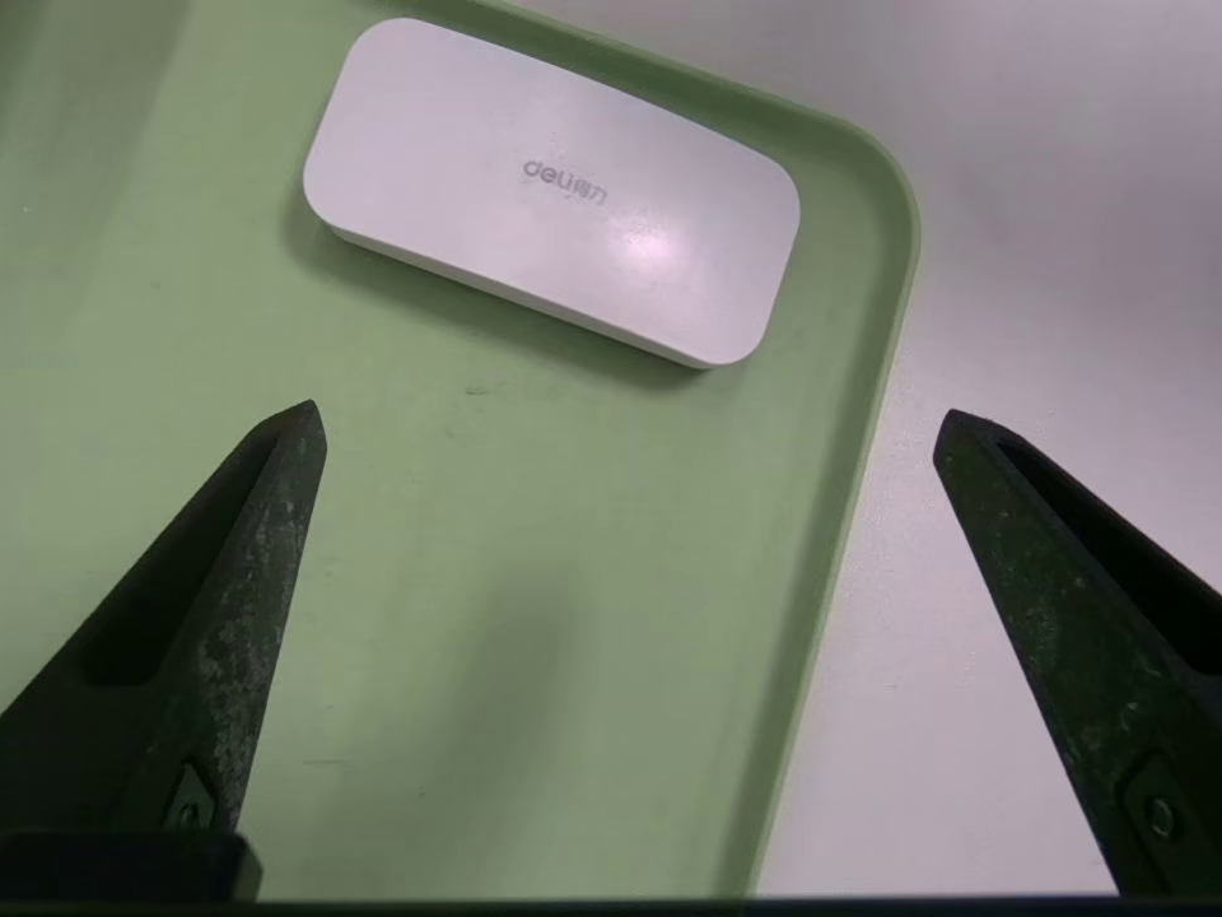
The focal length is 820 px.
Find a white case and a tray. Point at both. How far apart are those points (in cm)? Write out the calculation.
White case: at (554, 191), depth ≈ 21.4 cm
Tray: at (73, 383), depth ≈ 23.0 cm
Offset in the image plane ≈ 14.4 cm
Depth offset = 23.0 − 21.4 = 1.6 cm
Straight-line distance = √(offset in the image plane² + depth offset²) = √(14.4² + 1.6²) = 14.5 cm
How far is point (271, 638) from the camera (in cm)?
9.9
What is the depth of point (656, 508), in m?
0.244
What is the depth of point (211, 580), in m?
0.086
